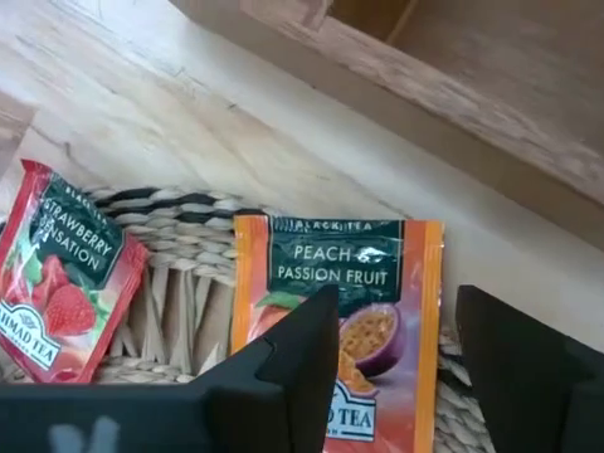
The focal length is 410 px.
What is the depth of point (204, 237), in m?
0.14
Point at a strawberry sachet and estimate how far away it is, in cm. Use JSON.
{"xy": [63, 283], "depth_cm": 14.6}
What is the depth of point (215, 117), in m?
0.15
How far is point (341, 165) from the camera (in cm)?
13.8
